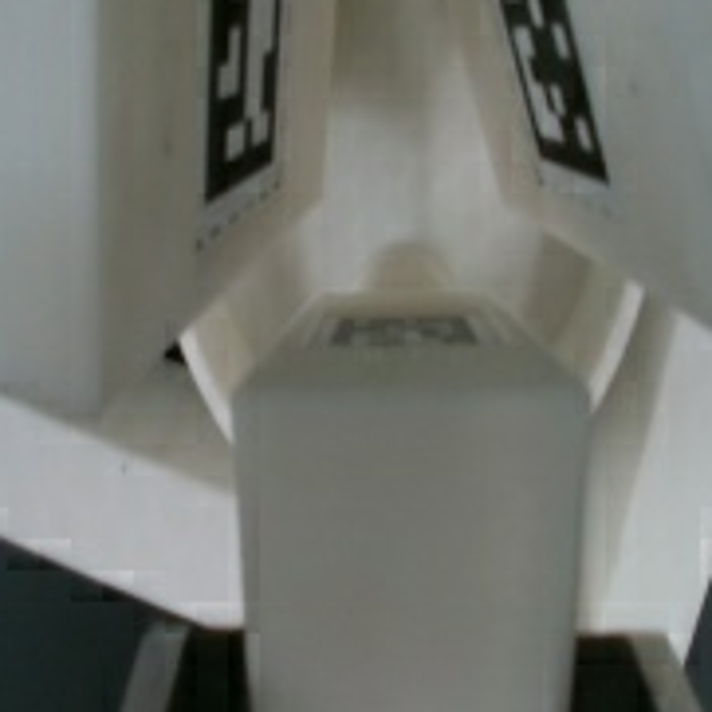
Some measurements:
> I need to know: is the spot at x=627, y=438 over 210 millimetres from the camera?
no
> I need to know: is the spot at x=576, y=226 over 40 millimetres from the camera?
yes
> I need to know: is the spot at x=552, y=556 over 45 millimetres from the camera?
yes
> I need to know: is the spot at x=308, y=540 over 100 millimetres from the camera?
no
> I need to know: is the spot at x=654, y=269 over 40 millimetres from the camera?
yes
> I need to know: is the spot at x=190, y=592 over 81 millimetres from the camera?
yes
